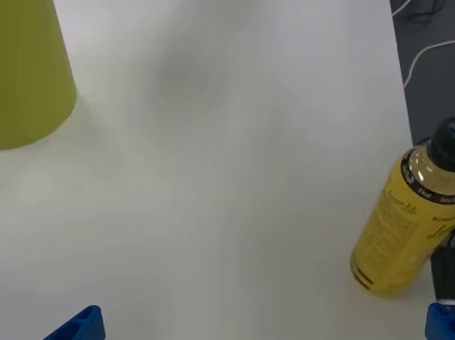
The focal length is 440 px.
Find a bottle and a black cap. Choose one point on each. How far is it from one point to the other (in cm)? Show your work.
Bottle: pixel (421, 198), depth ≈ 30.7 cm
Black cap: pixel (454, 143), depth ≈ 28.2 cm
Offset across the image ≈ 3.8 cm
Depth offset = 30.7 - 28.2 = 2.5 cm
Distance = √(offset across the image² + depth offset²) = √(3.8² + 2.5²) = 4.5 cm
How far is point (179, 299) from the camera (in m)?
0.42
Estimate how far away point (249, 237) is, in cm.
46.6
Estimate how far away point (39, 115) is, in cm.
50.7
